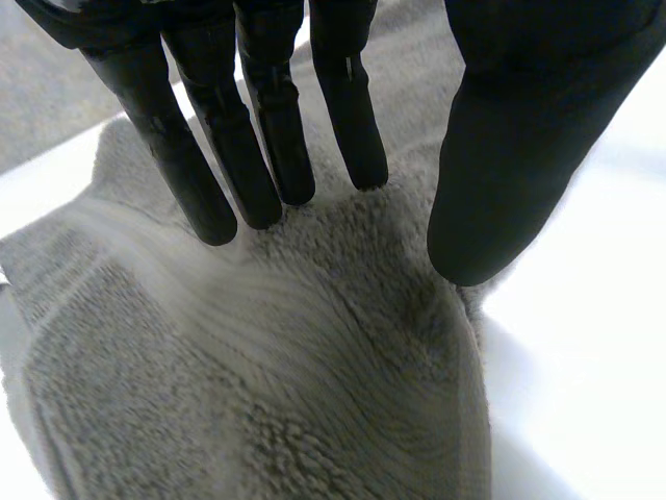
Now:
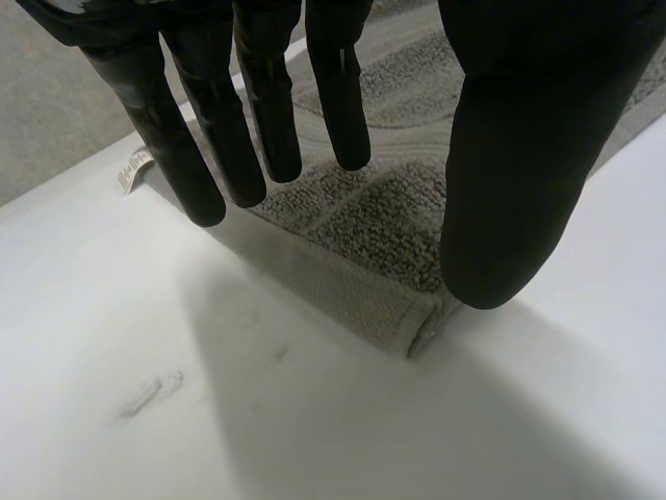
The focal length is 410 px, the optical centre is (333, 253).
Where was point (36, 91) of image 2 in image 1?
out of view
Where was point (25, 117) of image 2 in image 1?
out of view
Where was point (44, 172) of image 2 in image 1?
out of view
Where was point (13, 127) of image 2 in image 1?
out of view
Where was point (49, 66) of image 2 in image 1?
out of view
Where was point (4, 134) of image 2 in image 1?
out of view
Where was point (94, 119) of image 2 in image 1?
out of view
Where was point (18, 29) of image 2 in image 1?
out of view
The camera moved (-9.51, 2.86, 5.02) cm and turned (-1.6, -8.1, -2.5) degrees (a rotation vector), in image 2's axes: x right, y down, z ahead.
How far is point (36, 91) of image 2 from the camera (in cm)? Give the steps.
In image 1: out of view, so can't triangulate
Depth ≈ 54.2 cm
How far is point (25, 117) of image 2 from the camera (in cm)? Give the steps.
In image 1: out of view, so can't triangulate
Depth ≈ 54.8 cm
